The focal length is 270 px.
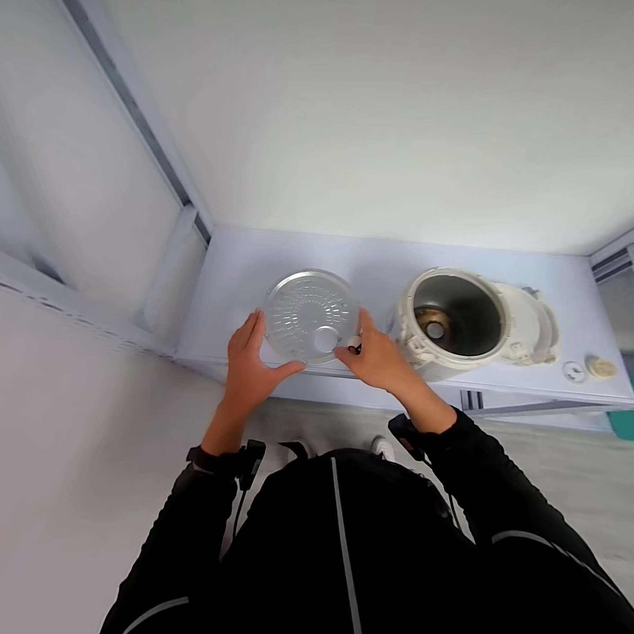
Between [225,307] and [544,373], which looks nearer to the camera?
[225,307]

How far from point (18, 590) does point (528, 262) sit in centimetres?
132.7

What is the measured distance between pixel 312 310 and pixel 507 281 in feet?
2.668

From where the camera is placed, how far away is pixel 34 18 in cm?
33.8

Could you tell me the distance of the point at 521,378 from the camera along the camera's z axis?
3.119 ft

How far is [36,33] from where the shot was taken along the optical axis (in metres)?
0.341

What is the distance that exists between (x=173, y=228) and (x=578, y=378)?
104.2 centimetres

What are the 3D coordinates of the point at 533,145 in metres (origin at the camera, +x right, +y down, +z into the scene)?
(0.614, -0.486, 0.756)

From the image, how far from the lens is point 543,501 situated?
13.45 inches

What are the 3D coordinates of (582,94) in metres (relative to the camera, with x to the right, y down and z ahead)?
(0.651, -0.546, 0.653)

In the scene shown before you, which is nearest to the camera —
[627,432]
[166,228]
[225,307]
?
[166,228]

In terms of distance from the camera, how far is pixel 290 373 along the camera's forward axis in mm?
452

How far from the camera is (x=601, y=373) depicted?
637mm

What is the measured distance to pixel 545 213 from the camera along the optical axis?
831 mm

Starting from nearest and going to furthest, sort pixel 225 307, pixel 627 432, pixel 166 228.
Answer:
pixel 166 228 → pixel 225 307 → pixel 627 432

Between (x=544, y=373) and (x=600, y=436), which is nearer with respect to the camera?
(x=544, y=373)

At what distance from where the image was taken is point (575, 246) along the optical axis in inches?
31.63

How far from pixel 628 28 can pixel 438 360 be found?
0.826 m

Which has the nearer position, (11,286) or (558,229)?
(11,286)

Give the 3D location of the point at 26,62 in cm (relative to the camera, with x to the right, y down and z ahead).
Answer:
(-36.1, -31.7, 33.1)

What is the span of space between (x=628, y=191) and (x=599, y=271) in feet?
0.716

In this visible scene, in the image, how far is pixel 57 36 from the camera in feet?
1.204

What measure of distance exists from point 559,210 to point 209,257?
1039 mm
